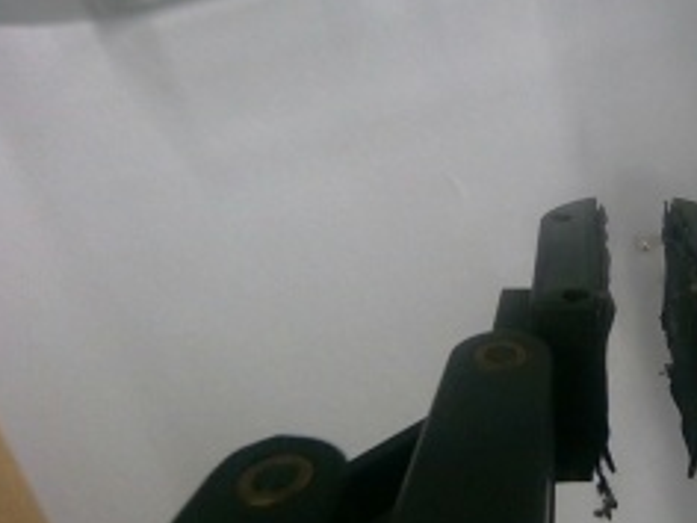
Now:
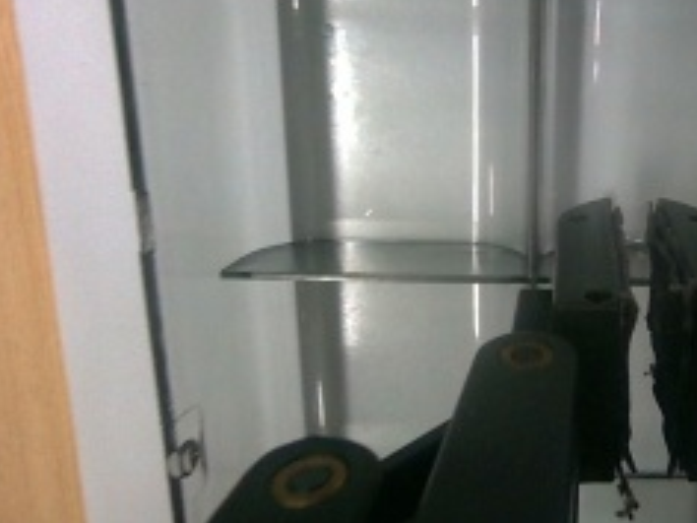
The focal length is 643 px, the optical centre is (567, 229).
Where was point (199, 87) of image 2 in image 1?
out of view
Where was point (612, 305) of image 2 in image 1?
on the gripper
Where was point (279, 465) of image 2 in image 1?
on the gripper
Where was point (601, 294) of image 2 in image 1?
on the gripper
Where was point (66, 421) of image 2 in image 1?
out of view
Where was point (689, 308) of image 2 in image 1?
on the gripper
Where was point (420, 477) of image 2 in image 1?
on the gripper
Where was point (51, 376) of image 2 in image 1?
out of view
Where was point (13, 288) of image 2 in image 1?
out of view
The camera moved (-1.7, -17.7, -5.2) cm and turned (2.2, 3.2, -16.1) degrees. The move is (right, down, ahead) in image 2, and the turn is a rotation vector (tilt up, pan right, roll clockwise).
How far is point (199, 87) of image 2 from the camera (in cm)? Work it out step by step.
Same point in image 1: out of view, so can't triangulate
Depth by eye ≈ 12.0 cm
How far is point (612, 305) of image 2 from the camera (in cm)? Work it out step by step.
Same point in image 1: it moves with the camera, so can't triangulate
Depth by eye ≈ 7.8 cm
